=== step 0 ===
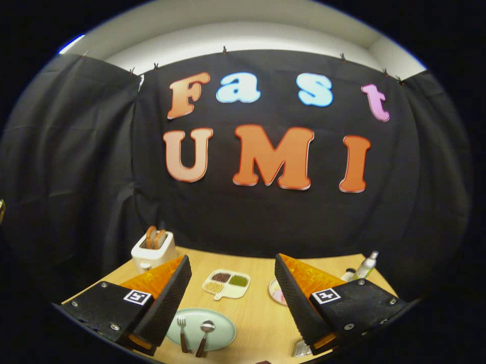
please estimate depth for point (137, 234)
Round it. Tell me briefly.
Close to 0.89 metres.
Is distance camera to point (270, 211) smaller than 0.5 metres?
no
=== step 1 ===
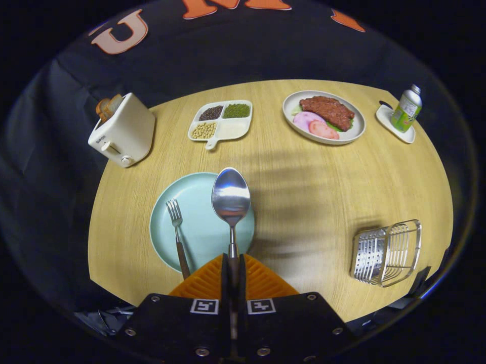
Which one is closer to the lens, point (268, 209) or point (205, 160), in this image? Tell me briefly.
Point (268, 209), by the look of it.
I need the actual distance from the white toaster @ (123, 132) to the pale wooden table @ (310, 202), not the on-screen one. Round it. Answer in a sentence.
That's roughly 0.46 metres.
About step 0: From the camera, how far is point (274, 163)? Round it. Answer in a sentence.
I'd estimate 0.70 metres.
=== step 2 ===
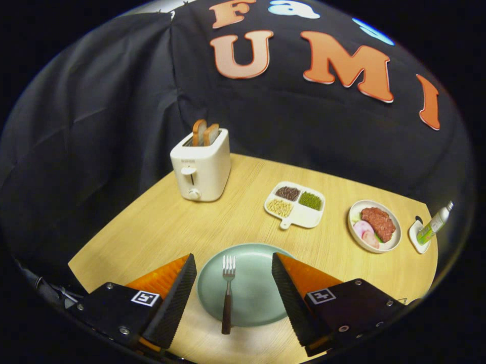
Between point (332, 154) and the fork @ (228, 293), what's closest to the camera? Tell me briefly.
The fork @ (228, 293), I think.
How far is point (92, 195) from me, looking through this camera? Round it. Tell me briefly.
Approximately 0.57 metres.
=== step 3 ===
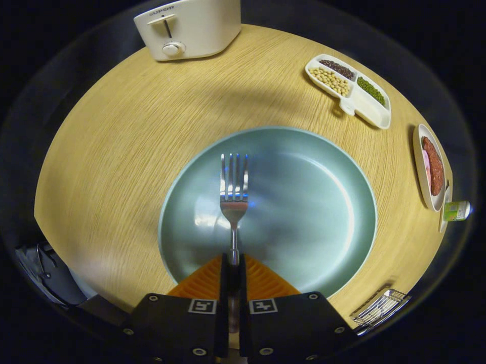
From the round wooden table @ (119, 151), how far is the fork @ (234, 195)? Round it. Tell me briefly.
Close to 0.16 metres.
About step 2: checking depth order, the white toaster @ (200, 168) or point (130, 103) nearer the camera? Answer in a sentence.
The white toaster @ (200, 168) sits closer.
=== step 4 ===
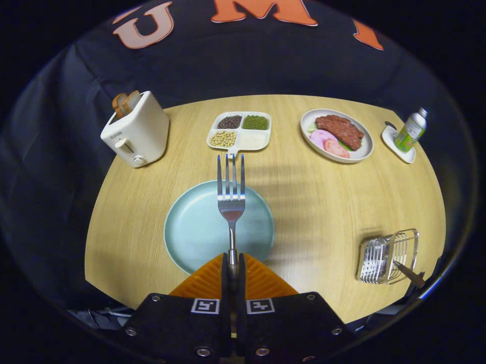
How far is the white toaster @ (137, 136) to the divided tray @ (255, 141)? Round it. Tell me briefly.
0.29 metres
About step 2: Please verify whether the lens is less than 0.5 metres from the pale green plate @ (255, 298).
yes
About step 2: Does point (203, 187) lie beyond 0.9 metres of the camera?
no
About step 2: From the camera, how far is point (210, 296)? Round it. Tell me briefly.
0.23 metres from the camera.
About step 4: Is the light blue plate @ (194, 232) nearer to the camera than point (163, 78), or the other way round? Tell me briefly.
Looks like the light blue plate @ (194, 232).
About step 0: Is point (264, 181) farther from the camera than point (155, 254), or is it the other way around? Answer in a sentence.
Point (264, 181) is further away.
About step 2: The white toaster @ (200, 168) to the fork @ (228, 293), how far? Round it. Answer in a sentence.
It's about 0.32 metres.
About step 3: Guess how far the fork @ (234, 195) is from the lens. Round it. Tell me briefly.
0.14 metres or so.
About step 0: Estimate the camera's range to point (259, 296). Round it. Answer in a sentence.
That's 0.44 metres.
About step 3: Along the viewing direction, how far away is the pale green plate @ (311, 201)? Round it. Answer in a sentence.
I'd estimate 0.15 metres.
